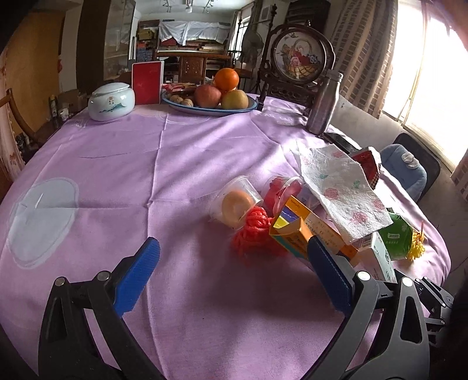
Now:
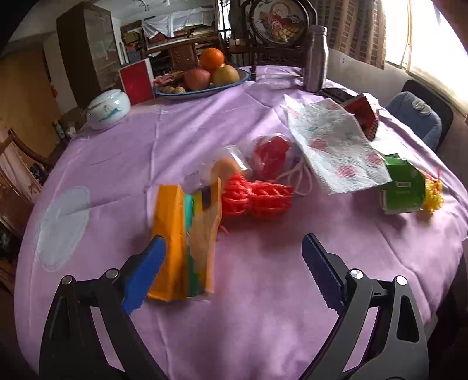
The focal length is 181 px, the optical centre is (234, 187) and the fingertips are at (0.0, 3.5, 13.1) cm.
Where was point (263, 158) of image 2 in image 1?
[279, 199]
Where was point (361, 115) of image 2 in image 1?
[366, 166]
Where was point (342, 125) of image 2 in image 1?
[351, 174]
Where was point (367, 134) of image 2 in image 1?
[370, 184]
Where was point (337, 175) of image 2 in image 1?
[352, 222]
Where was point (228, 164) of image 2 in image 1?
[243, 198]
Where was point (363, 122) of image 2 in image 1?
[367, 173]
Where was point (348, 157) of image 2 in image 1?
[358, 205]
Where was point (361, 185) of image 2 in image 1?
[374, 228]
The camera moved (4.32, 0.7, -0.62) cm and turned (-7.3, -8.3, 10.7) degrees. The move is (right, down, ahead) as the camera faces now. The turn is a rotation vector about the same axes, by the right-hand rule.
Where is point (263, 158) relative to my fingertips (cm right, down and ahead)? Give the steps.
In image 1: (279, 199)
Lens distortion: small
With the camera's turn undone = (279, 199) rotated by (7.3, 8.3, -10.7) degrees = (307, 164)
Disparity in x = 307 − 263 = 44 px
Pixels from centre = 307 − 234 = 73 px
Depth = (focal length × move right − pixels from centre × move ahead) ÷ disparity = (181 × 4.32 − 73 × (-0.62)) ÷ 44 = (781.92 − (-45.26)) ÷ 44 = 827.18 ÷ 44 = 18.8 cm
Right of the camera = (x − centre x) × depth ÷ focal length = (263 − 234) × 18.8 ÷ 181 = 3.0 cm
Down from the camera = (y − centre y) × depth ÷ focal length = (158 − 187) × 18.8 ÷ 181 = -3.0 cm
From the fingertips = (right, down, depth) − fingertips = (3.0, -3.0, 18.8) − (0.0, 3.5, 13.1) = (3.0, -6.5, 5.7) cm
Between the fingers? no
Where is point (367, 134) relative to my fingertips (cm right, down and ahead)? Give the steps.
In image 1: (370, 184)
Lens distortion: too large to triangulate
Estimated depth ≈ 17.2 cm
Right of the camera ≈ 16.5 cm
Down from the camera ≈ -6.6 cm
From the fingertips = (right, down, depth) − fingertips = (16.5, -6.6, 17.2) − (0.0, 3.5, 13.1) = (16.5, -10.1, 4.1) cm
Between the fingers? no
